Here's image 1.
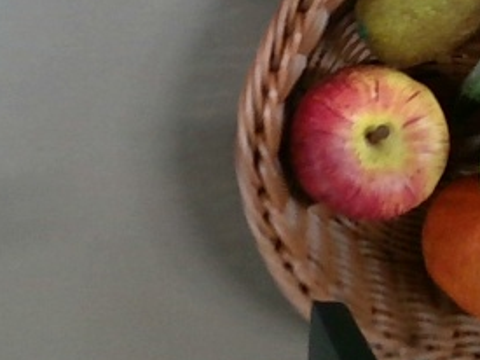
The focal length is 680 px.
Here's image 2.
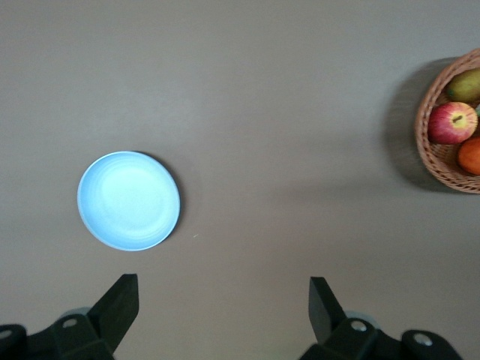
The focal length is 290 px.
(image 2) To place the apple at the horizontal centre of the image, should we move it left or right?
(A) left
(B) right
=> A
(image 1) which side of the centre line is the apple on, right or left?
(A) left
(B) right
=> B
